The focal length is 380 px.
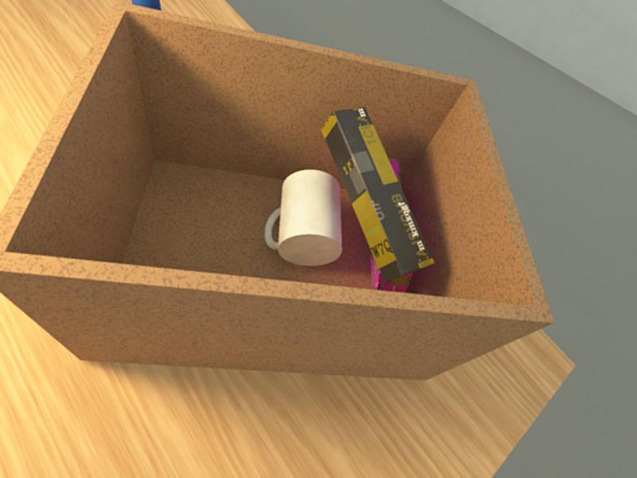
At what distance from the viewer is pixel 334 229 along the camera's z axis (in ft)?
1.505

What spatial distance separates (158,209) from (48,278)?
11.52 inches

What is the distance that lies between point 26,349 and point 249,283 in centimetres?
31.0

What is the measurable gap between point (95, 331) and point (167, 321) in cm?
7.6

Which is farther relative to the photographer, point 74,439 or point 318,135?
point 318,135

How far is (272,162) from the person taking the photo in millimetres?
563

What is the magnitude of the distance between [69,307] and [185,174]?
314 mm

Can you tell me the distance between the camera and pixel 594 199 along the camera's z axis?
1762 mm

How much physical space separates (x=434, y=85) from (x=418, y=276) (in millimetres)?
238

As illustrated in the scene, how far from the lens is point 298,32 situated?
1919 mm

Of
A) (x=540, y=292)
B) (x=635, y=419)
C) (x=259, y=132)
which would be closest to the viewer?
(x=540, y=292)

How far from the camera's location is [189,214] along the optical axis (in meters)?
0.526

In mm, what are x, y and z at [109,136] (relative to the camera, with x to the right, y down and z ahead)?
(-207, -101, 379)

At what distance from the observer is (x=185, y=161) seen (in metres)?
0.561

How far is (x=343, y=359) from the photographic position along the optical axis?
1.311ft

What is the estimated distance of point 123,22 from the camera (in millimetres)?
379

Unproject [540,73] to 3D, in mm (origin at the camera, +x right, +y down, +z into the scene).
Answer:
(1307, -974, 2260)

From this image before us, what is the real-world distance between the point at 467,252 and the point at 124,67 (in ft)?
1.333

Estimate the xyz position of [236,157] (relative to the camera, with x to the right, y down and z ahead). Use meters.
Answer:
(-0.118, -0.118, 0.554)

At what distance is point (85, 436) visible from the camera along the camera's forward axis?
0.377m

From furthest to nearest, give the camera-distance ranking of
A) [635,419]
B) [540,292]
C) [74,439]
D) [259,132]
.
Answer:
[635,419]
[259,132]
[74,439]
[540,292]

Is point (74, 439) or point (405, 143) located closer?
point (74, 439)
